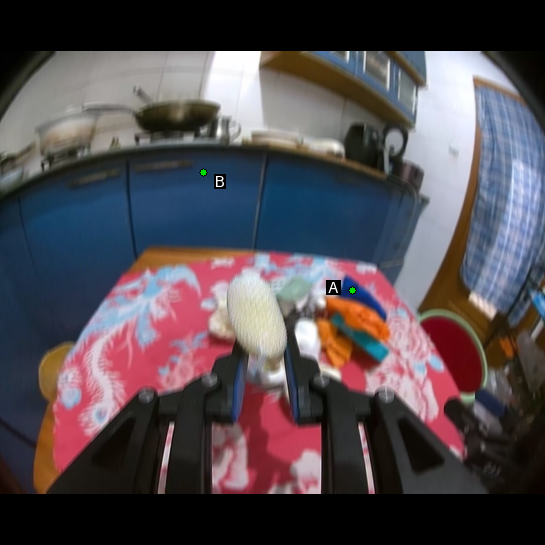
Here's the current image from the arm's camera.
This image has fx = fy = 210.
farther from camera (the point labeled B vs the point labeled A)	The point labeled B
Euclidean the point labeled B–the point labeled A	46.4 centimeters
